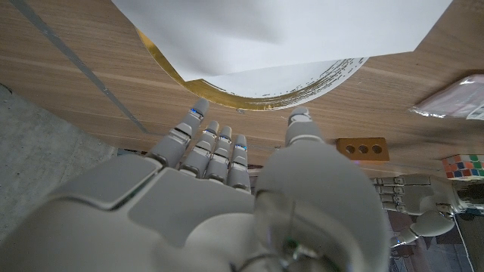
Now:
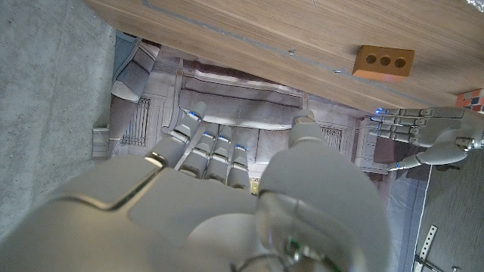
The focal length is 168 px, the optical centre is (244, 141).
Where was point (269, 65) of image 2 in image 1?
[260, 156]
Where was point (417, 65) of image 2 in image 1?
[392, 145]
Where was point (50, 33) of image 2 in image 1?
[55, 171]
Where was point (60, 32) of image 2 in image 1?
[64, 167]
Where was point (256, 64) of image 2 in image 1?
[248, 157]
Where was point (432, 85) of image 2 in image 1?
[414, 156]
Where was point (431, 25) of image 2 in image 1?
[389, 123]
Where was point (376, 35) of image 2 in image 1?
[346, 132]
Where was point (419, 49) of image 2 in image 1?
[387, 136]
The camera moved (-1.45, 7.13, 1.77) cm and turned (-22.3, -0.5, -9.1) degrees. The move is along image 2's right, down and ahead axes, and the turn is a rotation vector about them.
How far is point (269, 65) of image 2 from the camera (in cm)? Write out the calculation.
Same point in image 1: (260, 156)
Lens distortion: small, but non-square pixels can throw off triangulation
Depth by eye ≈ 62.8 cm
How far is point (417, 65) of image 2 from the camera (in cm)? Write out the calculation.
Same point in image 1: (392, 145)
Lens distortion: small, but non-square pixels can throw off triangulation
Depth by eye ≈ 40.0 cm
